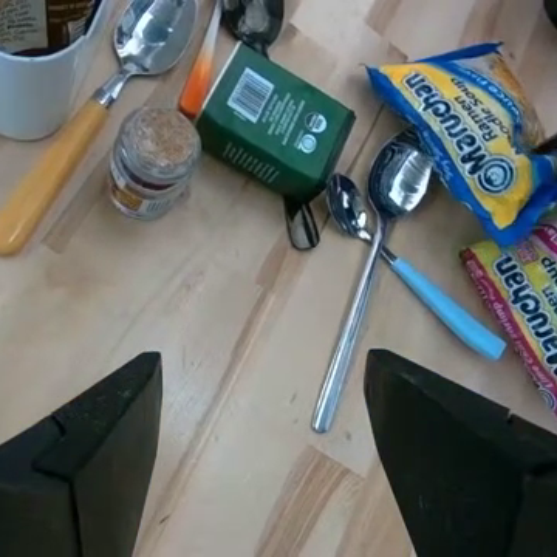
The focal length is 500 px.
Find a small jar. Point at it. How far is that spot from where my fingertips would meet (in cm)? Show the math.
Where the fingertips would meet: at (267, 371), depth ≈ 11.0 cm
Small jar: at (157, 147), depth ≈ 22.6 cm
Ahead = object depth − fingertip depth = 22.6 − 11.0 = 11.6 cm
Right of the fingertips ≈ -3.9 cm
Down from the fingertips ≈ -8.0 cm
Total distance = √(ahead² + right² + down²) = √(11.6² + (-3.9)² + (-8.0)²) = 14.6 cm
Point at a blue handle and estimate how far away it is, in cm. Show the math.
Pixel: (461, 324)
Edges: (393, 267), (501, 355)
Size in the image = √((501 − 393)² + (355 − 267)²) = 139 px
Actual size ≈ 8.7 cm
Depth = focal length × actual size / size in the image = 500 × 8.7 / 139 = 31.3 cm
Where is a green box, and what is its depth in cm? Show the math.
Pixel: (273, 124)
Edges: (212, 91), (337, 163)
Size in the image = √((337 − 212)² + (163 − 91)²) = 144 px
Actual size ≈ 8.0 cm
Depth = focal length × actual size / size in the image = 500 × 8.0 / 144 = 27.8 cm
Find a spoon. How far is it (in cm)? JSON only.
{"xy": [152, 33], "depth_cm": 28.6}
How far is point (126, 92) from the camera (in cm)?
29.1
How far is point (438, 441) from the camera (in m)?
0.077
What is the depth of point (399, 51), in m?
0.367
